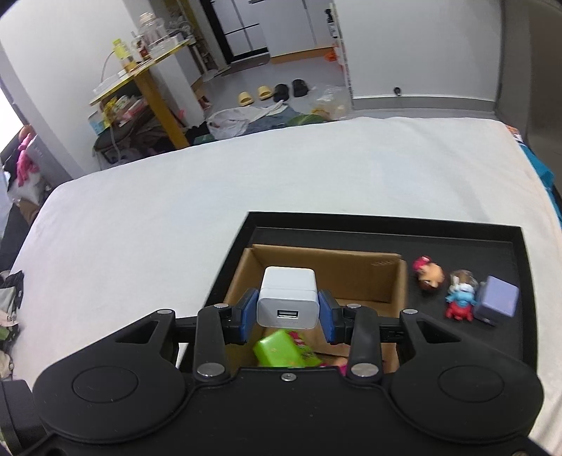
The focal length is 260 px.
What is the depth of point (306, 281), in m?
0.131
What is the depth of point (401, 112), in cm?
114.8
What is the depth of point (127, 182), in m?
0.613
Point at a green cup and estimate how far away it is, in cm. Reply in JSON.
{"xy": [281, 351], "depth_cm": 19.9}
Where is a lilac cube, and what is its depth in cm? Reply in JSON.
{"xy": [496, 296], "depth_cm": 19.2}
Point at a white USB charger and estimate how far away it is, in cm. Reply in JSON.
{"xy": [287, 298], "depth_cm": 11.9}
